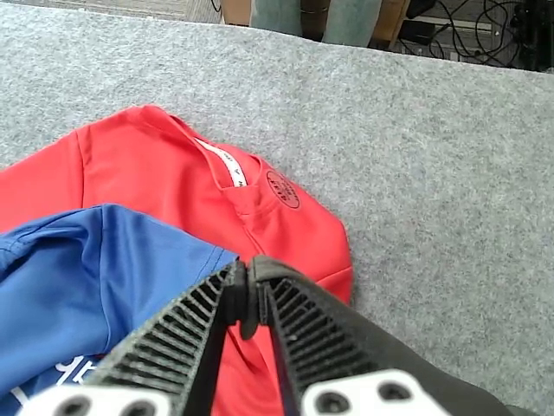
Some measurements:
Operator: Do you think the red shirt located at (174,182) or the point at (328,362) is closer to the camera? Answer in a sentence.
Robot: Between the point at (328,362) and the red shirt located at (174,182), the nearer to the camera turns out to be the point at (328,362).
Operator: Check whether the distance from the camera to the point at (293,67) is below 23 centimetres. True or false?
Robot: false
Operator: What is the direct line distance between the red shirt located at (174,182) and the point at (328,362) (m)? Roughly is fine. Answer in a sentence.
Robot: A string stretched from the red shirt located at (174,182) to the point at (328,362) would measure 0.22 metres.
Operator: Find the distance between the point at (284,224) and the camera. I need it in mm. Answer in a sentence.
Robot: The z-distance from the camera to the point at (284,224) is 244 millimetres.
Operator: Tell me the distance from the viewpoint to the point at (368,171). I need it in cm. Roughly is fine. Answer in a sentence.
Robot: The point at (368,171) is at a depth of 30 centimetres.
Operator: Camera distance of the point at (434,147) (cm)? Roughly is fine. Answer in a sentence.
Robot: The point at (434,147) is at a depth of 30 centimetres.
